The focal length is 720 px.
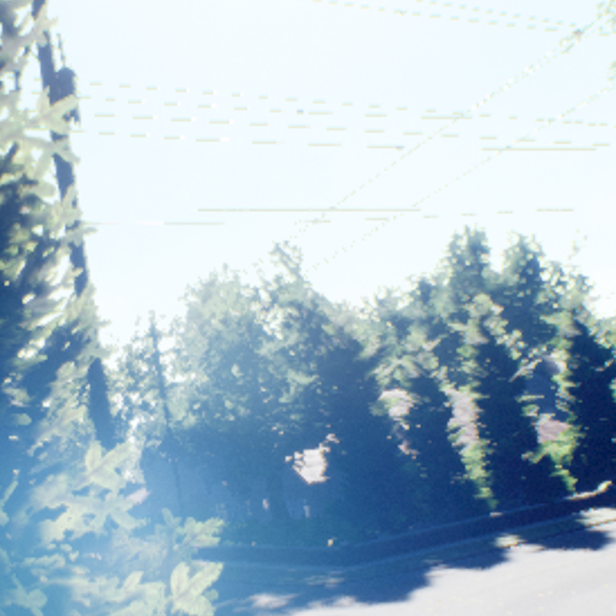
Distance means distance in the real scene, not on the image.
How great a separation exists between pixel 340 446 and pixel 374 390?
2732 millimetres

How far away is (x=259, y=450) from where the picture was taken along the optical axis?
32430mm

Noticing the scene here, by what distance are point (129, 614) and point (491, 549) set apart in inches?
968

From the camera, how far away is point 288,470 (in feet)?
154

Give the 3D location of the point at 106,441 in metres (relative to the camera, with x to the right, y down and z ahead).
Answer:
(-2.51, 1.68, 8.58)

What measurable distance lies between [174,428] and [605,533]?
20.3 meters

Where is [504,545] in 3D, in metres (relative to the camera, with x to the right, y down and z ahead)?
(7.14, 8.98, 27.64)

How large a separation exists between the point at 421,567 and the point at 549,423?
67.1 feet

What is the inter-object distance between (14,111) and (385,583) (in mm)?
20514

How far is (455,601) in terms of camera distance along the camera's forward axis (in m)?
19.0

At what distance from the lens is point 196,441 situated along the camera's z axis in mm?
36258

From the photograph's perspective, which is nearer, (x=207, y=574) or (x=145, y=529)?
(x=207, y=574)

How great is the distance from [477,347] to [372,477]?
910 centimetres

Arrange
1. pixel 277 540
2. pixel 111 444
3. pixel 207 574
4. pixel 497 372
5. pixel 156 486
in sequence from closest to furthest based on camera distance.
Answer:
pixel 207 574 < pixel 111 444 < pixel 277 540 < pixel 497 372 < pixel 156 486

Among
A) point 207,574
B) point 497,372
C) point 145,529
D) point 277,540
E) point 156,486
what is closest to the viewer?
point 207,574

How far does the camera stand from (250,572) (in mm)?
29574

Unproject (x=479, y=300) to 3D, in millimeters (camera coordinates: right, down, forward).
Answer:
(7938, -22, 37661)

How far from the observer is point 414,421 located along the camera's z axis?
1327 inches

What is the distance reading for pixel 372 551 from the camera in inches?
1121

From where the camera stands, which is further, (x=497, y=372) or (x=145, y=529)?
(x=145, y=529)

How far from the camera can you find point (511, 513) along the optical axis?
33.1 meters

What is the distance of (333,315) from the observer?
33062mm
